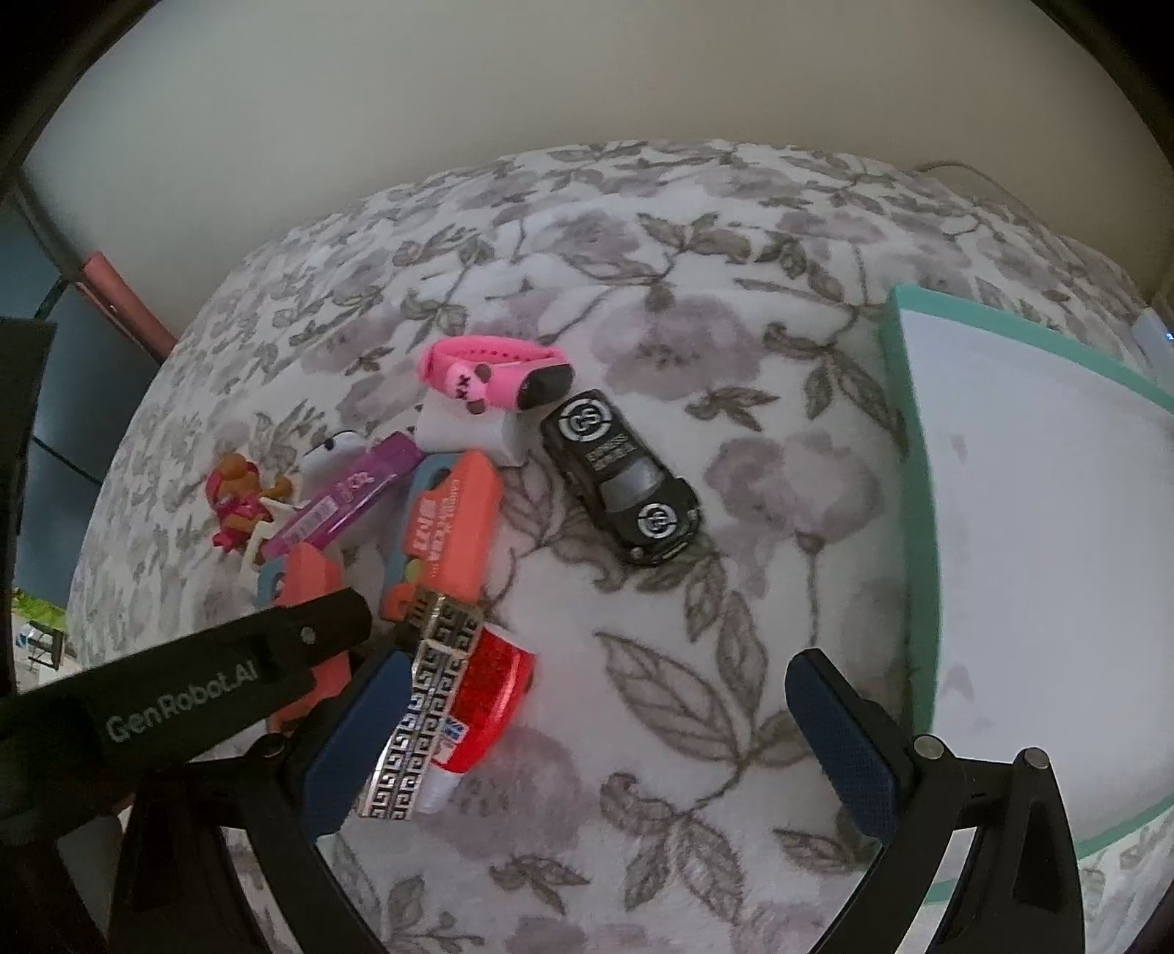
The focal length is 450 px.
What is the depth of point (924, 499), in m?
0.118
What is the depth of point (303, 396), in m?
0.246
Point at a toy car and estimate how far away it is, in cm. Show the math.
Pixel: (646, 508)
Opposite edges: (561, 403), (679, 551)
Apparent size = √((679 − 561)² + (551 − 403)²) = 189 px
Physical size ≈ 6.6 cm
Distance from the camera = focal length × physical size ÷ apparent size = 450 × 6.6 ÷ 189 = 15.7 cm
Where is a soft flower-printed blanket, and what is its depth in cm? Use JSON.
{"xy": [654, 806], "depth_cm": 12.3}
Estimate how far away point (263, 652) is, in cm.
6.4
